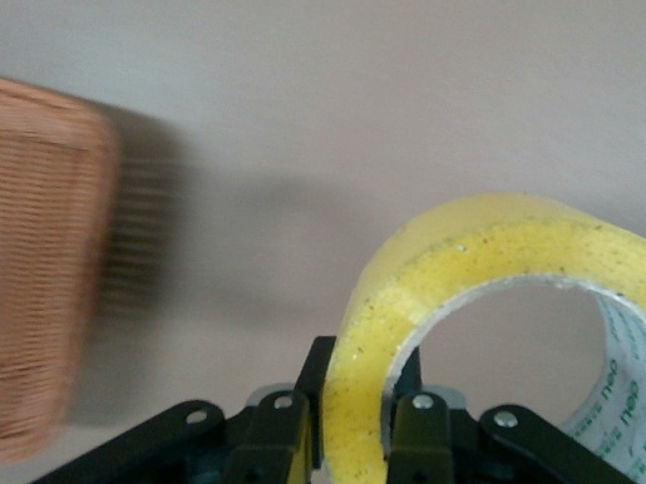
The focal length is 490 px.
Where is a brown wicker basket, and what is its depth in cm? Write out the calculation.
Pixel: (53, 147)
Edge pixels: (53, 93), (53, 434)
Size in the image = 434 − 93 = 341 px
True size ≈ 22.0 cm
Distance from the camera = focal length × true size ÷ size in the image = 490 × 22.0 ÷ 341 = 31.6 cm
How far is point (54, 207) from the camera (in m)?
0.355
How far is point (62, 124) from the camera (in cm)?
30.8
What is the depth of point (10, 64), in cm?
35.0
